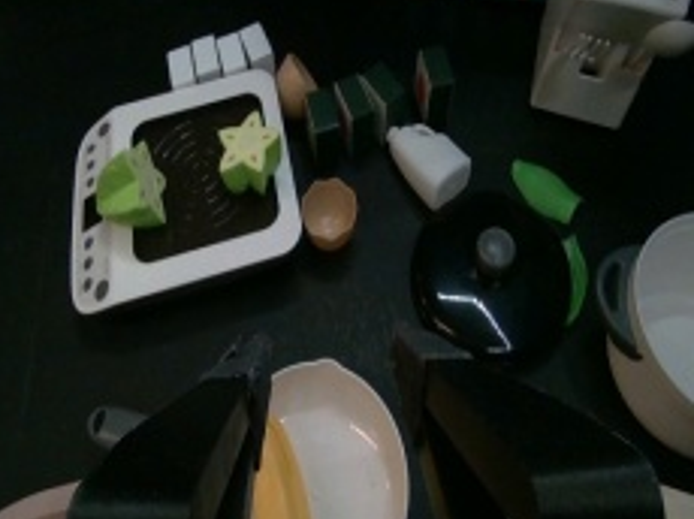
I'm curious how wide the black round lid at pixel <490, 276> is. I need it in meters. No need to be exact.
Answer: About 0.11 meters.
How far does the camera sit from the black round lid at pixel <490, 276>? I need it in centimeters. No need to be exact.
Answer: Estimated at 32 centimeters.
